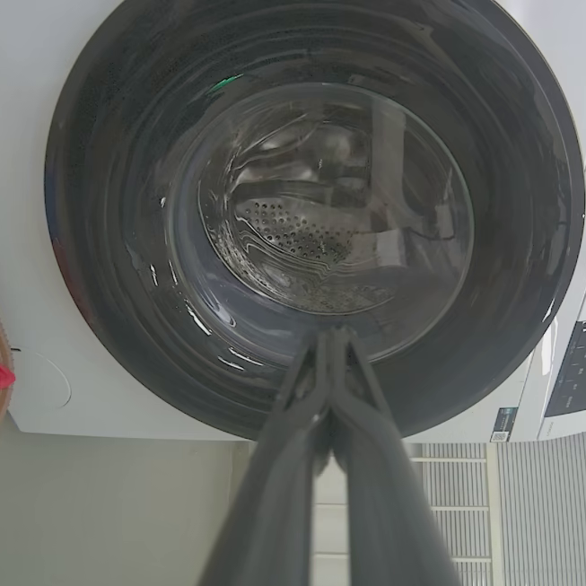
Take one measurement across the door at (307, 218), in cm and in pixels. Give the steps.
True size ≈ 48.4 cm
Opposite edges: (48, 218), (581, 218)
Size in pixels = 581 - 48 = 533 px
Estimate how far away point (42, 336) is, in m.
0.53
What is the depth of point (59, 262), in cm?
42.4
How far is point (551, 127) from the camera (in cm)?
34.9
